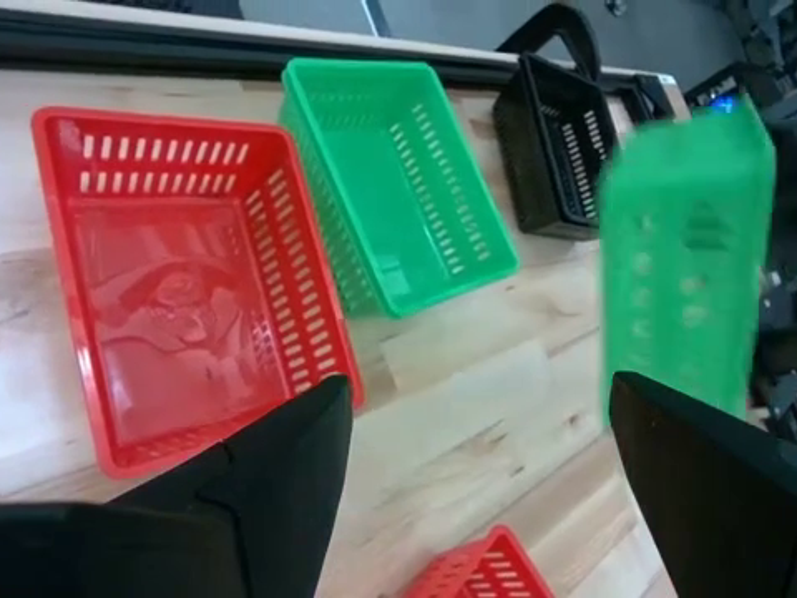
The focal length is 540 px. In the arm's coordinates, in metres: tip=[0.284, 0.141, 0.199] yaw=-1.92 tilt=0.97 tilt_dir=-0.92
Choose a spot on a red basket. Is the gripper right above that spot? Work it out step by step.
Red basket: pixel (180, 299)
Spot straight below the gripper: (192, 481)
Gap right in the image ≈ -0.024 m
Gap up in the image ≈ 0.088 m
Image right, in the arm's axes = (cos(yaw), sin(yaw)) = (cos(-1.92), sin(-1.92)) = (-0.342, -0.940)
Image up, in the arm's axes = (-sin(yaw), cos(yaw)) = (0.940, -0.342)
Move = gap right * image right + gap up * image up = -0.024 * (-0.342, -0.940) + 0.088 * (0.940, -0.342) = (0.091, -0.008) m
Goal = tip + move = (0.284, 0.141) + (0.091, -0.008) = (0.375, 0.133) m
Distance to move = sqrt(0.091^2 + (-0.008)^2) = 0.091 m
Lined up (within 0.02 m)? 0.091 >= 0.02, so no
